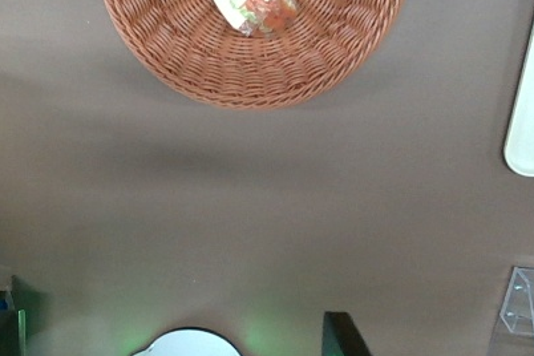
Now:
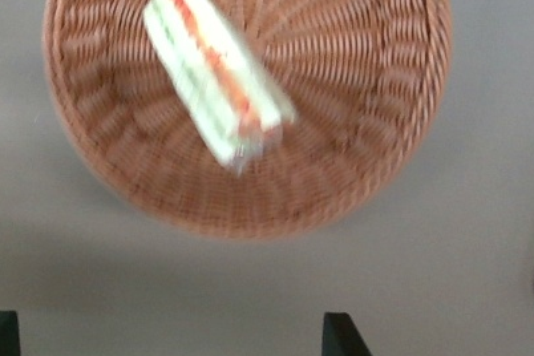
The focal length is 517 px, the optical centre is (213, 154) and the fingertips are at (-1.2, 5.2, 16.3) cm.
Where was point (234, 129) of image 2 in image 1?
[243, 3]
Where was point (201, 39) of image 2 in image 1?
out of view
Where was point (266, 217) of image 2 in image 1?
[273, 88]
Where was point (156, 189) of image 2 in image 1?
[184, 72]
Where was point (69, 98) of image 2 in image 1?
out of view
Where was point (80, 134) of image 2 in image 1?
[125, 27]
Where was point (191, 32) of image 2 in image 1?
out of view
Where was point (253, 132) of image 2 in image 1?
[257, 3]
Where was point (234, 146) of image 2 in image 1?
[244, 14]
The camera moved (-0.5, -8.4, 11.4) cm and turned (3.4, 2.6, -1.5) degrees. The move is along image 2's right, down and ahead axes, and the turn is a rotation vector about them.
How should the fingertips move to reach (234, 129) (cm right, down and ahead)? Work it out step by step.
In image 1: (243, 3)
Lens distortion: small
Without the rotation = (243, 3) rotated by (-3.4, -2.6, 1.5) degrees = (223, 37)
Shift in y = 37 - 129 = -92 px
Pixels from centre = 37 - 154 = -117 px
Depth = (focal length * move down - pixels from centre * move ahead) / shift = (517 * (-8.4) - (-117) * 11.4) / (-92) = (-4342.8 - (-1333.8)) / (-92) = -3009 / (-92) = 32.7 cm
Right of the camera = (x - centre x) * depth / focal length = (234 - 213) * 32.7 / 517 = 1.3 cm
Down from the camera = (y - centre y) * depth / focal length = (129 - 154) * 32.7 / 517 = -1.6 cm
Offset = (right, down, depth) - fingertips = (1.3, -1.6, 32.7) - (-1.2, 5.2, 16.3) = (2.5, -6.8, 16.4) cm
Would closing now pinch that exact spot? no
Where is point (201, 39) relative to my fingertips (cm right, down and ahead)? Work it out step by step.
In image 1: out of view, so can't triangulate
Depth ≈ 34.9 cm
Right of the camera = (x - centre x) * depth / focal length = (201 - 213) * 34.9 / 517 = -0.8 cm
Down from the camera = (y - centre y) * depth / focal length = (39 - 154) * 34.9 / 517 = -7.8 cm
Offset = (right, down, depth) - fingertips = (-0.8, -7.8, 34.9) - (-1.2, 5.2, 16.3) = (0.4, -13.0, 18.6) cm
Would closing now pinch that exact spot? no
